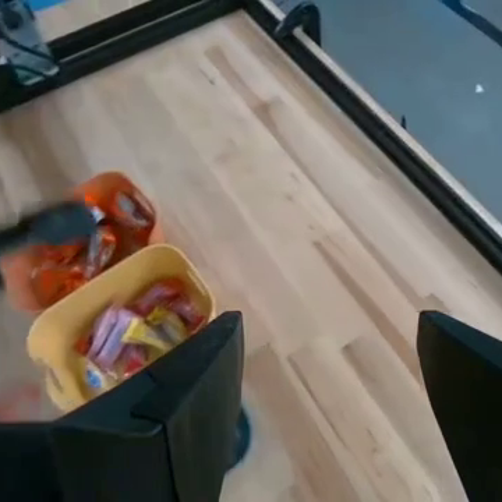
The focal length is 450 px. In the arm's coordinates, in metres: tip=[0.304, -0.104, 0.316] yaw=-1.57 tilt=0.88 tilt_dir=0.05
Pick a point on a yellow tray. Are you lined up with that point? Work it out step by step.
Yellow tray: pixel (124, 328)
Spot straight below the gripper: (326, 462)
Offset right in the image ~ -0.189 m
Offset up in the image ~ 0.113 m
Image right, in the arm's axes = (cos(yaw), sin(yaw)) = (cos(-1.57), sin(-1.57)) = (0.001, -1.000)
Image up, in the arm's axes = (-sin(yaw), cos(yaw)) = (1.000, 0.001)
Move = offset right * image right + offset up * image up = -0.189 * (0.001, -1.000) + 0.113 * (1.000, 0.001) = (0.113, 0.189) m
Goal = tip + move = (0.304, -0.104) + (0.113, 0.189) = (0.417, 0.085) m
Length of the move = sqrt(0.113**2 + 0.189**2) = 0.220 m
Lined up (within 0.02 m)? 0.220 >= 0.02, so no
